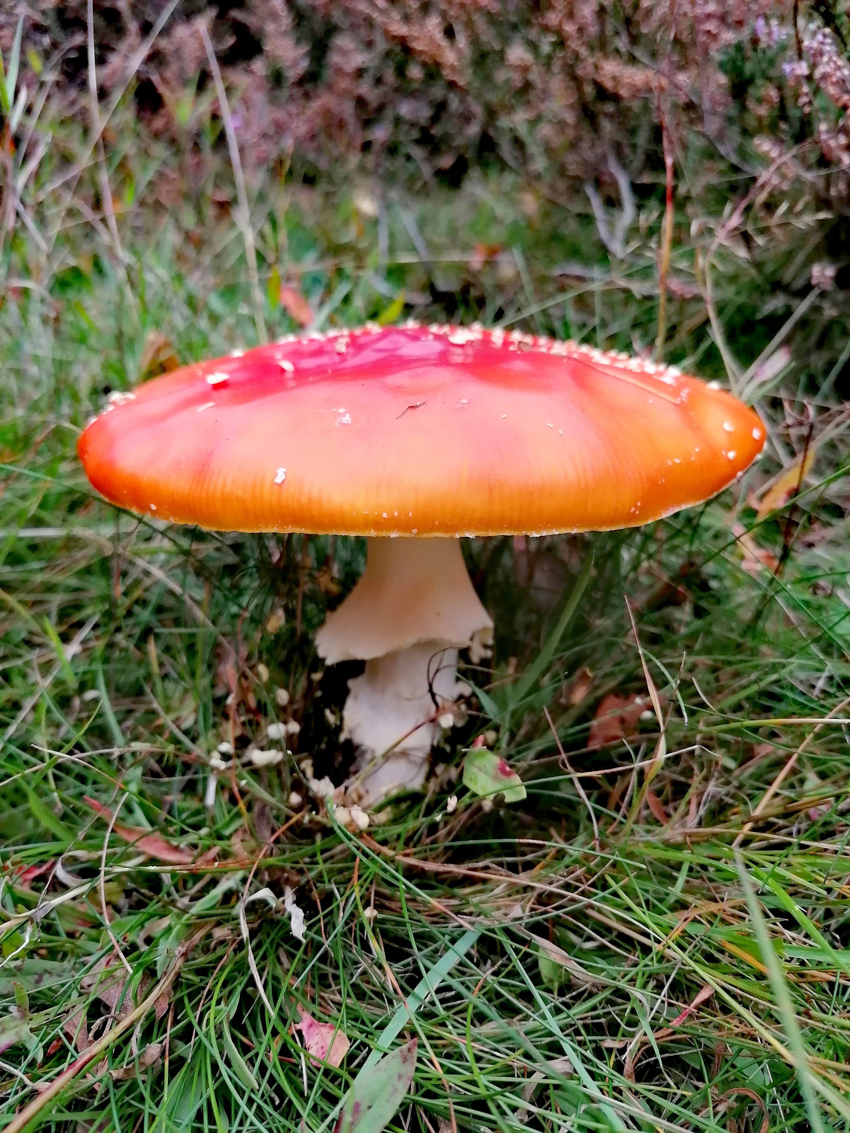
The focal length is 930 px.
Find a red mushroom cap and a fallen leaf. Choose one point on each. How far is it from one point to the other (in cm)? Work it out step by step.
Red mushroom cap: at (420, 439), depth ≈ 17.0 cm
Fallen leaf: at (144, 839), depth ≈ 21.2 cm
Gap across the image ≈ 10.6 cm
Depth gap = 21.2 - 17.0 = 4.2 cm
Total distance = √(gap across the image² + depth gap²) = √(10.6² + 4.2²) = 11.4 cm
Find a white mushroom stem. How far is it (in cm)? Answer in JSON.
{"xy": [403, 656], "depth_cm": 24.9}
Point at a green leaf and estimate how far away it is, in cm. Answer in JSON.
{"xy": [422, 993], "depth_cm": 18.4}
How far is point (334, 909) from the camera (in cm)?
20.8
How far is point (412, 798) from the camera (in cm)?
24.0
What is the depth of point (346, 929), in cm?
20.7
